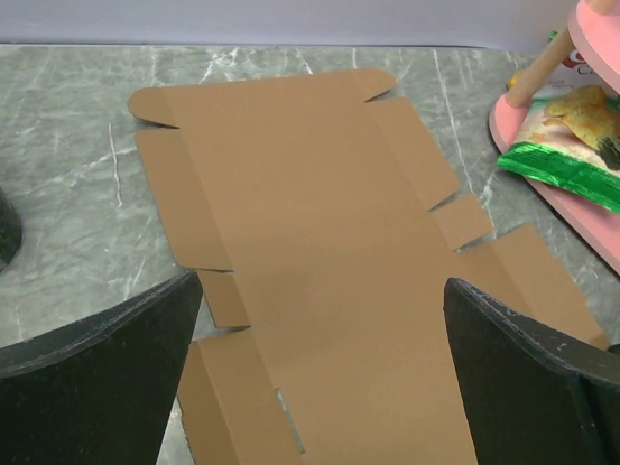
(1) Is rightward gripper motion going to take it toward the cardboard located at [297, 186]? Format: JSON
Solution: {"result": false}
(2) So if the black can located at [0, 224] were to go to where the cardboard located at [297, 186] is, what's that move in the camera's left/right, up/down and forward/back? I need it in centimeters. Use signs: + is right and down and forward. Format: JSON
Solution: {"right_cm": 22.6, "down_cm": -4.8, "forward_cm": 16.2}
